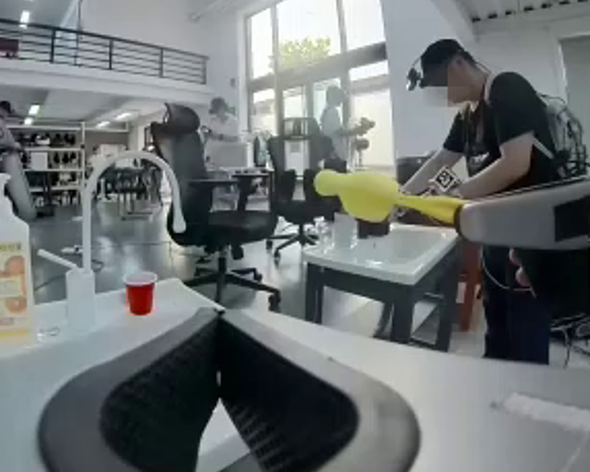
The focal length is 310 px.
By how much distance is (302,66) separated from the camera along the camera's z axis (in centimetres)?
514.0

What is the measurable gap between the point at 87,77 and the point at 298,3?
420.1cm

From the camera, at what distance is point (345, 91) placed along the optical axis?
480.0cm

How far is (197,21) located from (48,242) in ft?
18.732

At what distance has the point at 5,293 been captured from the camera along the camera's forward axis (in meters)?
0.386

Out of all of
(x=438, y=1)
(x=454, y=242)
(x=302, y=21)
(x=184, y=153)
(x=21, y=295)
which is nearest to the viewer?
(x=21, y=295)

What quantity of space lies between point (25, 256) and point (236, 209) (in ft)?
5.091

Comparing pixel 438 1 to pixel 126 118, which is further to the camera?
pixel 126 118

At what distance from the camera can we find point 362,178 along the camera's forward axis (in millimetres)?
209

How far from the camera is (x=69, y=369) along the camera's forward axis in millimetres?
411

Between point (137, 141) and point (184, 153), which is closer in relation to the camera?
point (184, 153)

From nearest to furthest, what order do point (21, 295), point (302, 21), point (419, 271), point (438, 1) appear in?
1. point (21, 295)
2. point (419, 271)
3. point (438, 1)
4. point (302, 21)

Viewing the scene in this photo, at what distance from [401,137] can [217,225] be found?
348.5cm

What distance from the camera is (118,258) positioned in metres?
2.345

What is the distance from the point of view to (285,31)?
5117 millimetres

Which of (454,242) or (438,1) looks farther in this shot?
(438,1)

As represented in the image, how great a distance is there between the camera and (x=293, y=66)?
5218 millimetres

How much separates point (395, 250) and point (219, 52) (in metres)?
6.320

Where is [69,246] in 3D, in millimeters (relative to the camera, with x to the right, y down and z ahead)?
(-2087, 201, 2487)

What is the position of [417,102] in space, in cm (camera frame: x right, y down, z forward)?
(170.4, -168.5, 392.1)

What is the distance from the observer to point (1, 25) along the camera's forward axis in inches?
116.58

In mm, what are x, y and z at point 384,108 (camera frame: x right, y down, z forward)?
(1424, -1856, 4516)

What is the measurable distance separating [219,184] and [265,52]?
518.1 centimetres
